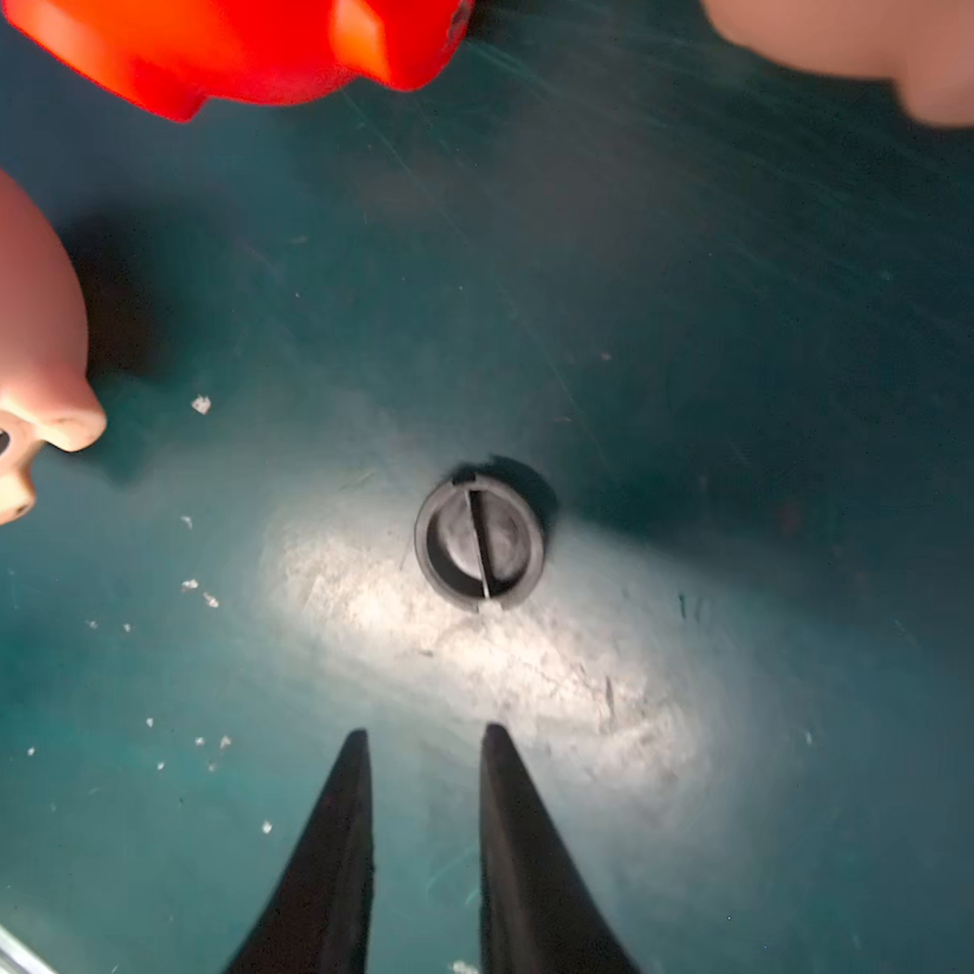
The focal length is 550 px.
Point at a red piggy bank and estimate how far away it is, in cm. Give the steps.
Location: (172, 52)
Endpoints: (62, 60), (448, 60)
Apparent size = 448 - 62 = 386 px
Actual size ≈ 7.1 cm
Depth = focal length * actual size / apparent size = 550 * 7.1 / 386 = 10.1 cm
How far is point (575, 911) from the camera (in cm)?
6.3
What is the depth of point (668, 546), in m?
0.137
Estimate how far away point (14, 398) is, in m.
0.134
